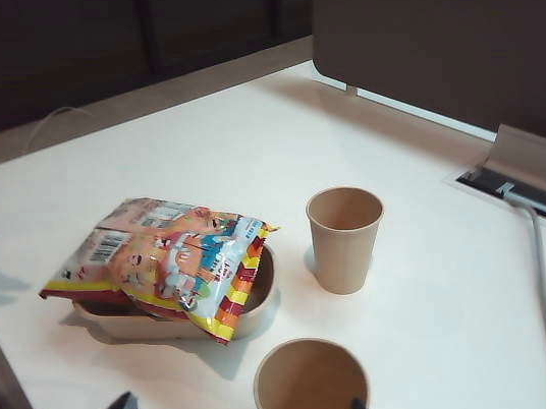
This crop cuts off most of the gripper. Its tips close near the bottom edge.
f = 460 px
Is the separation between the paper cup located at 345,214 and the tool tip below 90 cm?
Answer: yes
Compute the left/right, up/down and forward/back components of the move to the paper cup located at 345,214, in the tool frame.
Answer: right: 6.5 cm; down: 15.7 cm; forward: 35.5 cm
